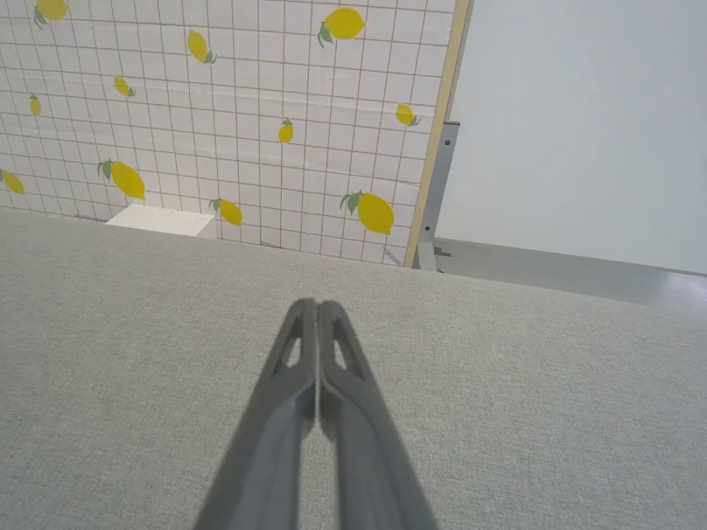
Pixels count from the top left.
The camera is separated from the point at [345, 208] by 973 millimeters.
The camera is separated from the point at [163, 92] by 874 millimeters.
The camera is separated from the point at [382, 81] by 830 millimeters.
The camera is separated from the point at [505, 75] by 977 millimeters.
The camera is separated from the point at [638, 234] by 1138 millimeters.
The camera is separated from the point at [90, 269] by 383 millimeters.
